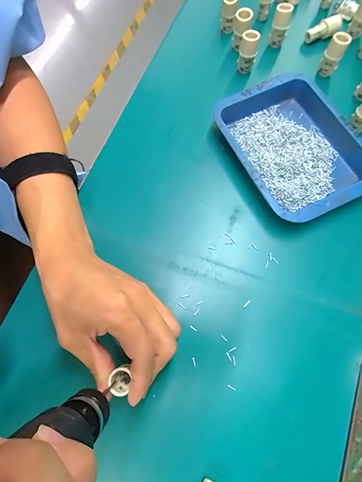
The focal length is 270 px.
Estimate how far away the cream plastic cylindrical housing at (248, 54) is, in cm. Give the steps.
Endpoints: (252, 29), (243, 74)
Real size: about 5.4 cm
Apparent size = sqrt((252 - 243)^2 + (74 - 29)^2) = 46 px
Depth = focal length * real size / apparent size = 270 * 5.4 / 46 = 31.7 cm
